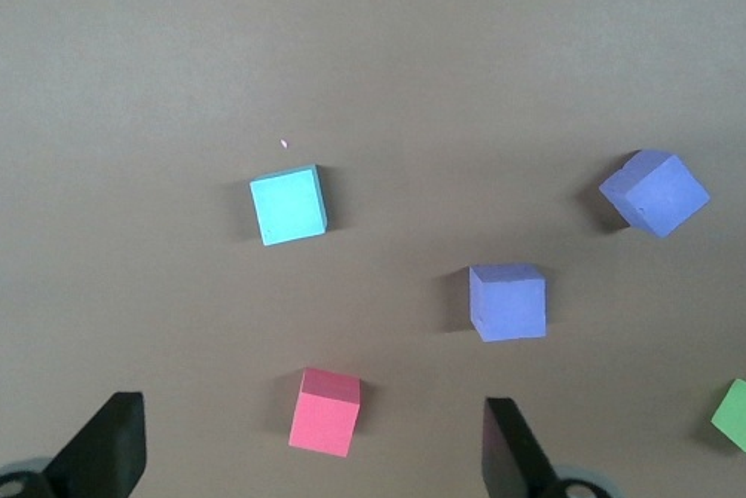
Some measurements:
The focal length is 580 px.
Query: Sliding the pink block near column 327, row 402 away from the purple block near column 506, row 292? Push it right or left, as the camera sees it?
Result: left
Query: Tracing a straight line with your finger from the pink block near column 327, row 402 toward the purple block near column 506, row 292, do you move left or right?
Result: right
